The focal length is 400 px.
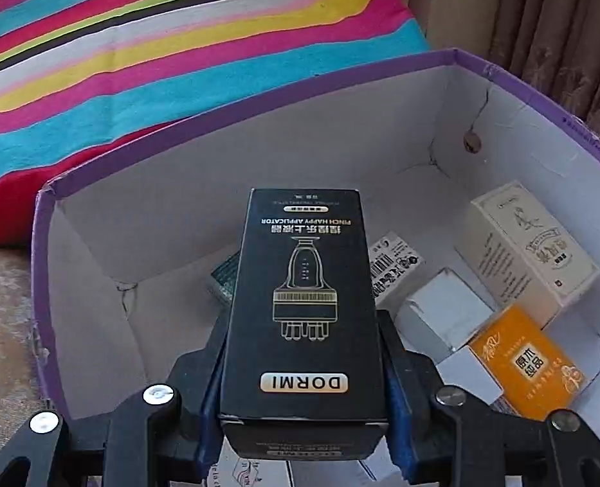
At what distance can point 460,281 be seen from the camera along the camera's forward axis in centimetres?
22.8

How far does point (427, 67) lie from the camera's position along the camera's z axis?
0.252 meters

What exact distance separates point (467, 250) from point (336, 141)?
12.2cm

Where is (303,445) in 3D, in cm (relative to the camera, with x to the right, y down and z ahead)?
(0.1, 4.7, 8.3)

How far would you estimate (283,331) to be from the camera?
0.297 feet

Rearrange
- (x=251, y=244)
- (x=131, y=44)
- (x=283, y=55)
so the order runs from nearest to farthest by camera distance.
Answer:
(x=251, y=244), (x=283, y=55), (x=131, y=44)

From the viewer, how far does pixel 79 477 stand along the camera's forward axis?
2.48 inches

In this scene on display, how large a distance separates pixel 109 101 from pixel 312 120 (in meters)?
0.139

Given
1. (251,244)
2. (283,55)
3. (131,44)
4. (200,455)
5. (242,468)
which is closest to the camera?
(200,455)

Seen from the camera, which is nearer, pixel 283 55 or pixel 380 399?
pixel 380 399

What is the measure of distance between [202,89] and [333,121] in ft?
0.287

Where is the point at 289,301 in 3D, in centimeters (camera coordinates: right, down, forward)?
(-0.3, 1.4, 9.6)

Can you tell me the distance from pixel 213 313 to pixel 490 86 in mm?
252

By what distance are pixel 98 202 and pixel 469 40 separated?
0.835 m

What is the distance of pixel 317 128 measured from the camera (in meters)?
0.250

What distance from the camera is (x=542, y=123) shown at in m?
0.224

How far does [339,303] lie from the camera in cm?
9.6

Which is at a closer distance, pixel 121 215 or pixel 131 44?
pixel 121 215

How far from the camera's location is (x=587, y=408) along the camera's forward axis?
191 mm

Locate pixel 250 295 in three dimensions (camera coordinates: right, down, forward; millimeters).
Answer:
(-12, 13, 97)

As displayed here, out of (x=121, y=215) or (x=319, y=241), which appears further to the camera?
(x=121, y=215)

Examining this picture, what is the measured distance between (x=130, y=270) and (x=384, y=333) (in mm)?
211

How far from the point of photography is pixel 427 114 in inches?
11.42
